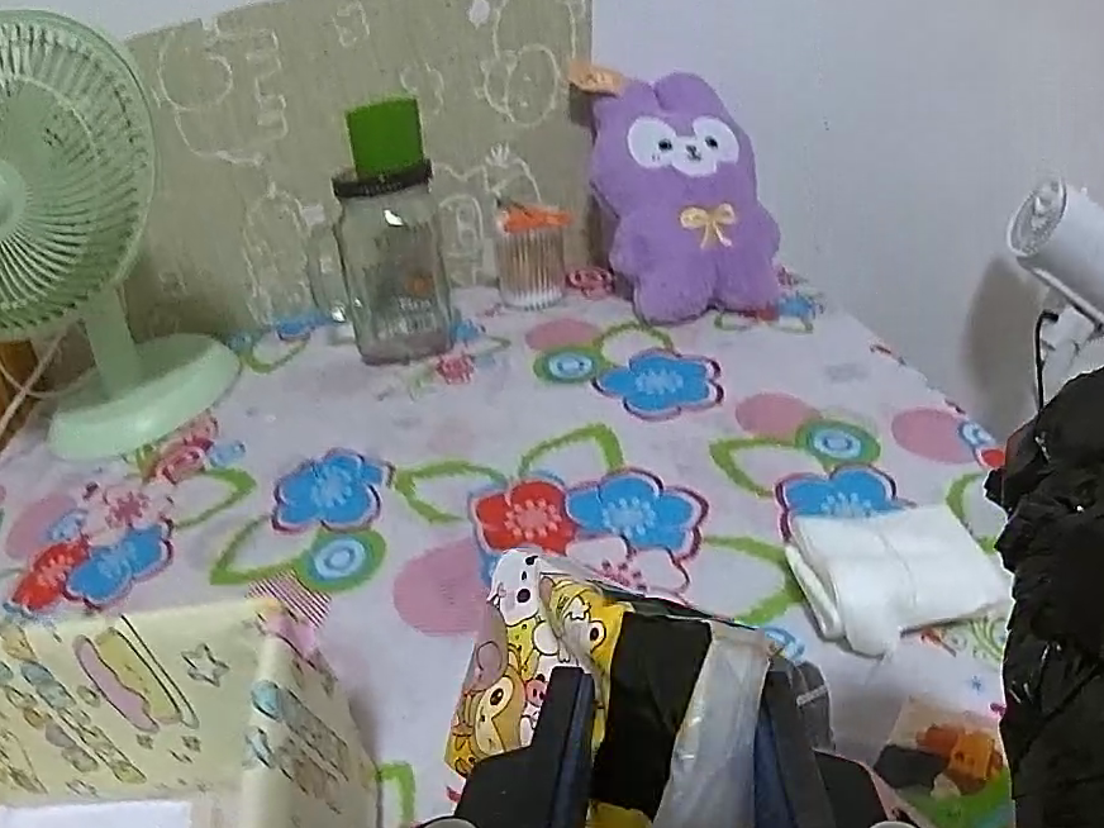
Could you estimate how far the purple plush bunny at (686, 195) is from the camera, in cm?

Looks like 56.4 cm.

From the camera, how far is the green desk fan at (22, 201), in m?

About 0.314 m from the camera.

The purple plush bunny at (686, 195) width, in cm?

Best guess: 12.7 cm.

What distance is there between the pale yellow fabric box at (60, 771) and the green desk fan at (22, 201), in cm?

Estimated: 32.5 cm.

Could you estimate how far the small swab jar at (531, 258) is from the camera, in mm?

That's 597 mm.

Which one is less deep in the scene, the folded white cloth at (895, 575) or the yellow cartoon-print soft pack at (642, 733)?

Going with the yellow cartoon-print soft pack.

